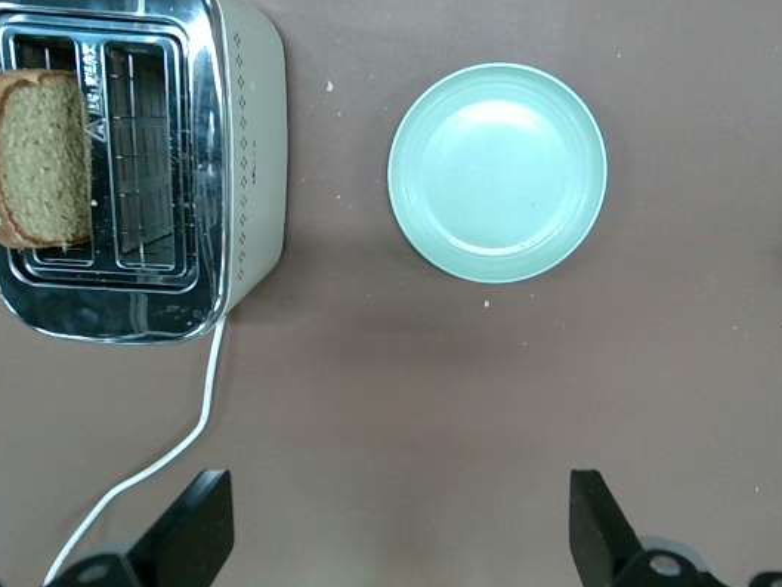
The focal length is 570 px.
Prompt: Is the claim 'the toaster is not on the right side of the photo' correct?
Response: Yes

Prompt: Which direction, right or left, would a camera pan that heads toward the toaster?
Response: Left

